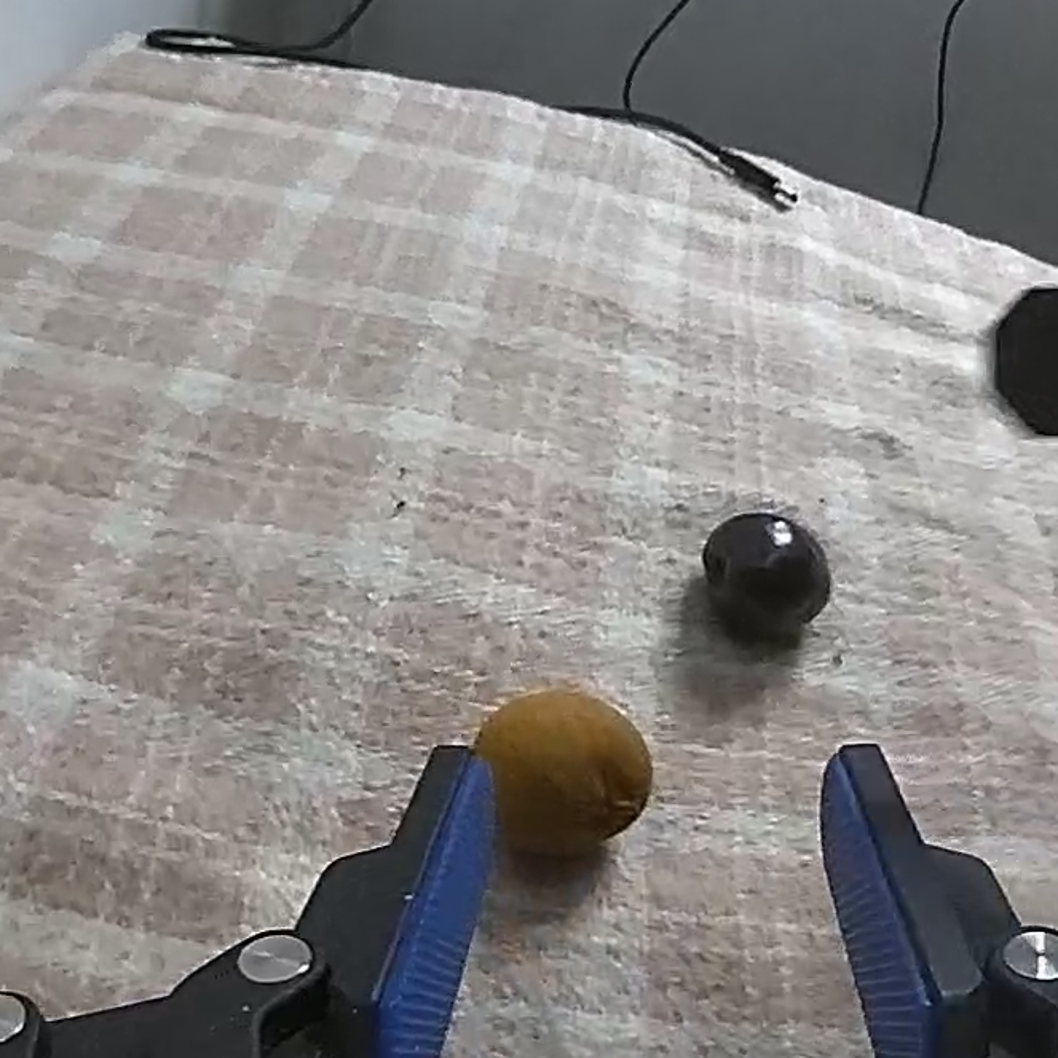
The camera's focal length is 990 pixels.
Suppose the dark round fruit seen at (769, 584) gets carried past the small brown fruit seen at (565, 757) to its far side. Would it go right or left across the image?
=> left
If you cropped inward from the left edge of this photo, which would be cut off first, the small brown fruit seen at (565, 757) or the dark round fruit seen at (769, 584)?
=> the small brown fruit
